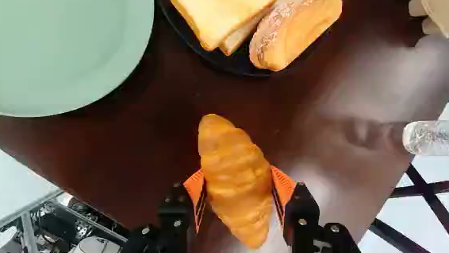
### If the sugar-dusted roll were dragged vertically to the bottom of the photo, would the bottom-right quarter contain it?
yes

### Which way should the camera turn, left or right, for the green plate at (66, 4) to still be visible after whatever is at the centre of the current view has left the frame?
left

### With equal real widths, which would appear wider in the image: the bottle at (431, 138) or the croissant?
the croissant

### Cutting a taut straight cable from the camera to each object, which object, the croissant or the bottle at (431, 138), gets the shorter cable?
the croissant

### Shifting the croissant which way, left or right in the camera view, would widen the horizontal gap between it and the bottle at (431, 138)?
left

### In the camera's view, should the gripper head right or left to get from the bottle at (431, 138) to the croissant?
left

